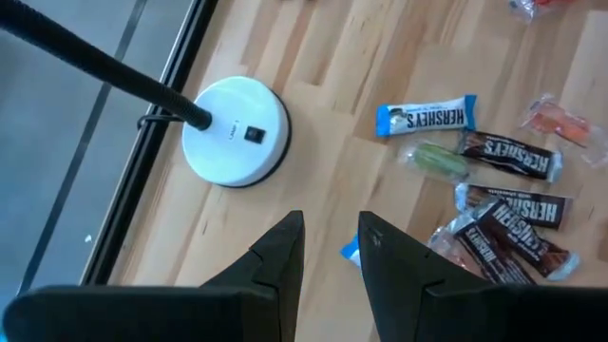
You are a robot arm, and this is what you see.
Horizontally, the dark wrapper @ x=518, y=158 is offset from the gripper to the right.
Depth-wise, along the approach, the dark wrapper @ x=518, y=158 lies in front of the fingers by sixteen centimetres.
